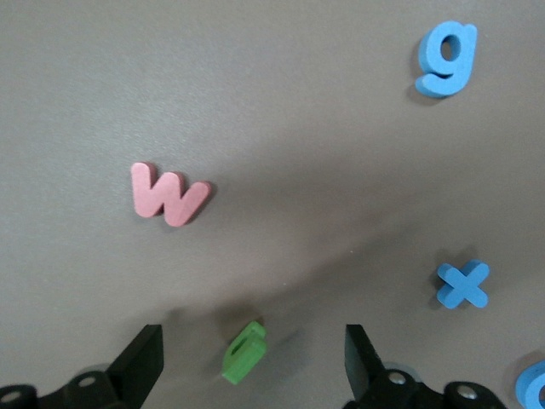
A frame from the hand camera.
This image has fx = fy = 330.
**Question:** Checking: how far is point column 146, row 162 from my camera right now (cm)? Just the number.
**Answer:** 15.6

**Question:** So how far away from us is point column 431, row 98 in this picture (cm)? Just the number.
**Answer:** 16.3

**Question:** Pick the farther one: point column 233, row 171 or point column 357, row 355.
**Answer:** point column 233, row 171

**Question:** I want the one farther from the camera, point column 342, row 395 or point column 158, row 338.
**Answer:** point column 342, row 395

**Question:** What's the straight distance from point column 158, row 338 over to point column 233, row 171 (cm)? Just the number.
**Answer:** 8.4

